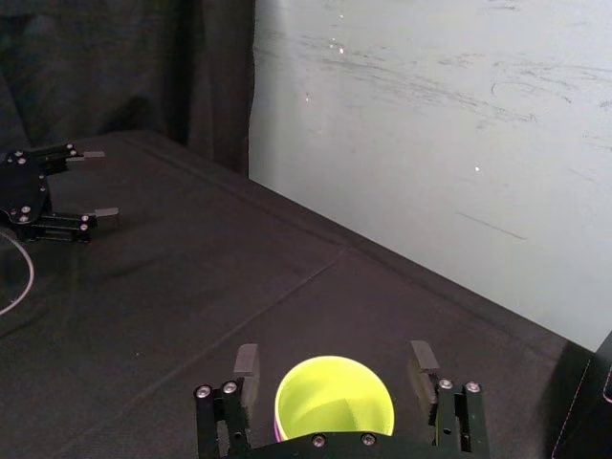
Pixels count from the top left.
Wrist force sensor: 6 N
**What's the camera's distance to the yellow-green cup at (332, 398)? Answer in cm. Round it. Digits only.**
25

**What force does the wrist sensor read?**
6 N

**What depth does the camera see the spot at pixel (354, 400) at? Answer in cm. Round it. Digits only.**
24

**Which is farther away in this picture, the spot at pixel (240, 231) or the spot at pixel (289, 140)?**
spot at pixel (289, 140)

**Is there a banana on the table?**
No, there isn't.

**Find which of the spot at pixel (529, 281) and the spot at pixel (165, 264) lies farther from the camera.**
spot at pixel (529, 281)

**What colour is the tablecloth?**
Black

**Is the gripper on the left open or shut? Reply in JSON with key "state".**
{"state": "open"}

